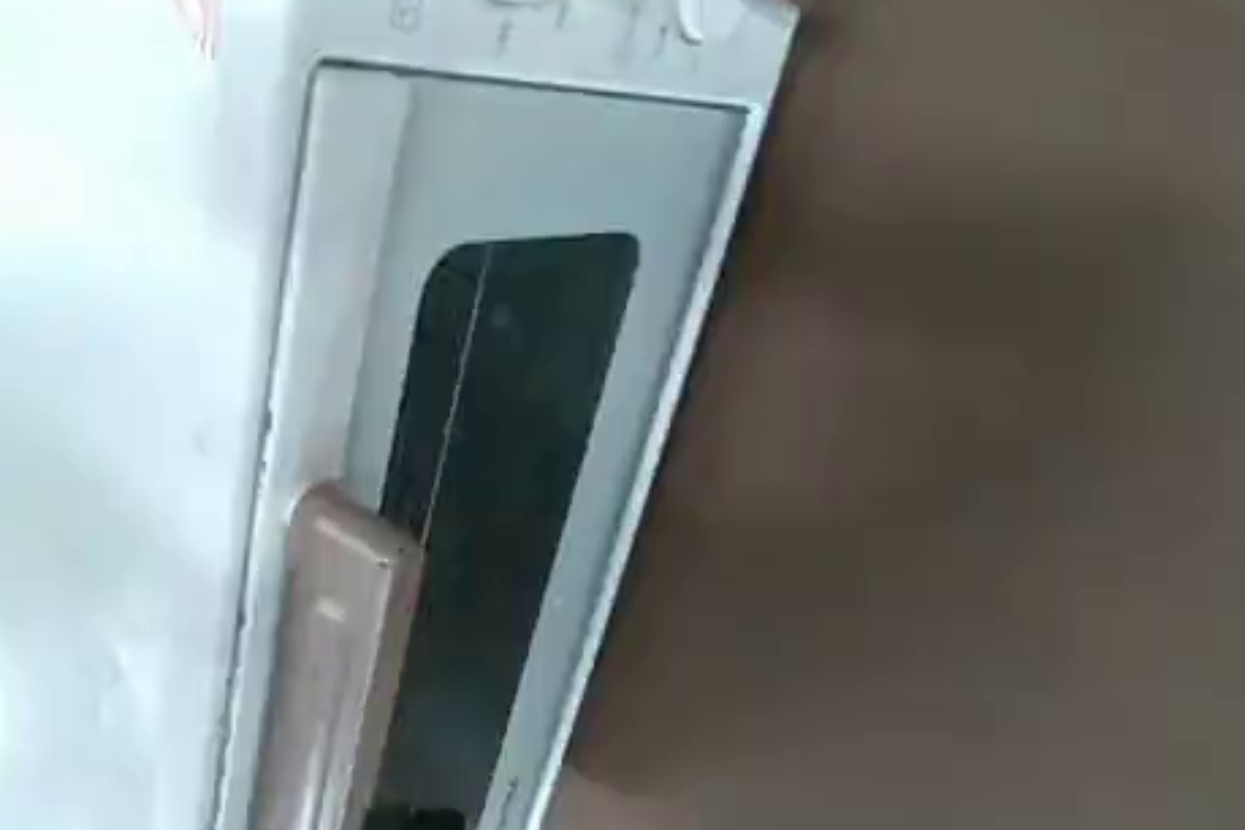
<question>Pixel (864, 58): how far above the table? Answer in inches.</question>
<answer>Approximately 0.0 in.</answer>
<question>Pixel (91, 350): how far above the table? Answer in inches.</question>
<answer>Approximately 7.9 in.</answer>
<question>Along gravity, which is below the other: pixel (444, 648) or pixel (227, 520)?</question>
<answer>Pixel (444, 648).</answer>
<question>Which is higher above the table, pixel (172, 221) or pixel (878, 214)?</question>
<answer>Pixel (172, 221).</answer>
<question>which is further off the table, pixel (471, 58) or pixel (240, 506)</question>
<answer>Pixel (240, 506).</answer>
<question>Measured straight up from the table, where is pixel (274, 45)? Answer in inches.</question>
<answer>Approximately 7.8 in.</answer>
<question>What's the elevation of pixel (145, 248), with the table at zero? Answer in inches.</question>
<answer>Approximately 7.9 in.</answer>
